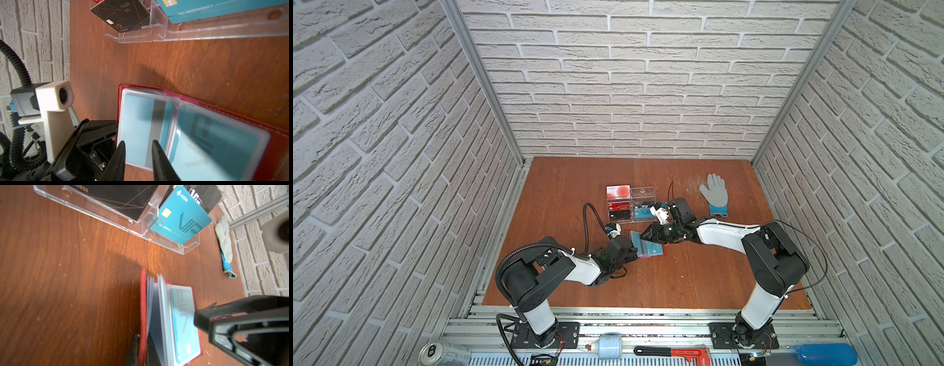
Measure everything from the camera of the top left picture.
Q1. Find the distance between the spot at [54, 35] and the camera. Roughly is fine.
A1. 19 inches

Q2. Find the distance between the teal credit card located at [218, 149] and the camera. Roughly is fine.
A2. 3 inches

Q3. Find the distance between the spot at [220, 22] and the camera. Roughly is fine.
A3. 3 inches

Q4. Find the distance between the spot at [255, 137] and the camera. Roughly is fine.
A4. 3 inches

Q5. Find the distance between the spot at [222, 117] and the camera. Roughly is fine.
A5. 3 inches

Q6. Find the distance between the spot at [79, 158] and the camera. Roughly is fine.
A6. 5 inches

